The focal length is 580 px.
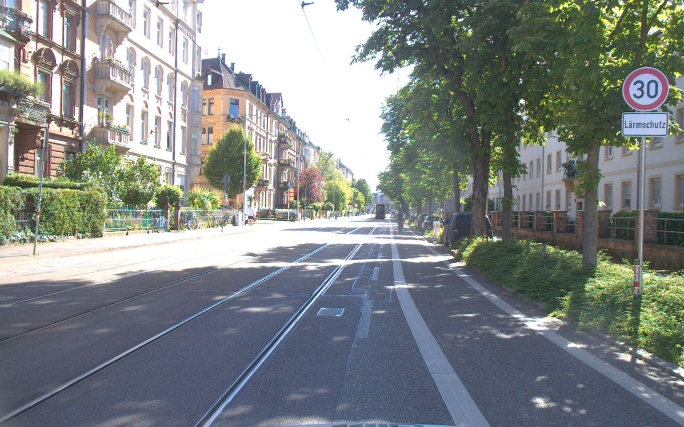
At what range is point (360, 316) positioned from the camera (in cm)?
822

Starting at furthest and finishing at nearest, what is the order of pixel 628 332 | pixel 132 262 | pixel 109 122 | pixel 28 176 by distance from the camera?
1. pixel 109 122
2. pixel 28 176
3. pixel 132 262
4. pixel 628 332

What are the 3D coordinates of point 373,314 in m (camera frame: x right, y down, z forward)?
(0.37, 1.45, 8.38)

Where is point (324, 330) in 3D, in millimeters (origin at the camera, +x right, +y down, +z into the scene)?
(-288, 1439, 7180)

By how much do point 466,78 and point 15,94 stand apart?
19116 mm

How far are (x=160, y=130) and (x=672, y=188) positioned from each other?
36.3 m

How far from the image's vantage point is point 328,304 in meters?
9.08

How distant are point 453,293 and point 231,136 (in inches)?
1973

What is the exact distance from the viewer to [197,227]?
116ft

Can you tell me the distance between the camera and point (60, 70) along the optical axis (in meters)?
31.9

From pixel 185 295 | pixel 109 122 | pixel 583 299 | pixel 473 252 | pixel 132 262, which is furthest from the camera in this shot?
pixel 109 122

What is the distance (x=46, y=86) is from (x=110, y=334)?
28450 mm

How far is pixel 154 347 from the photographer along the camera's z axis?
624cm

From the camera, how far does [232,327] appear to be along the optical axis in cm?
718

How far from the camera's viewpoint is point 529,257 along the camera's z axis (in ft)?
41.7

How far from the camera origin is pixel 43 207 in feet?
67.4

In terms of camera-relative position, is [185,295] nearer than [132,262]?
Yes

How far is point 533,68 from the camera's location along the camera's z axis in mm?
14975

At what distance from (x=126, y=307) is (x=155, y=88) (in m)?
39.7

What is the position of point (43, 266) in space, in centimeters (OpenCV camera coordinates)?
(-719, 128, 1360)

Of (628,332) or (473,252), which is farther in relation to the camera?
(473,252)

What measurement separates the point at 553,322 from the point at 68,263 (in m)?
11.6
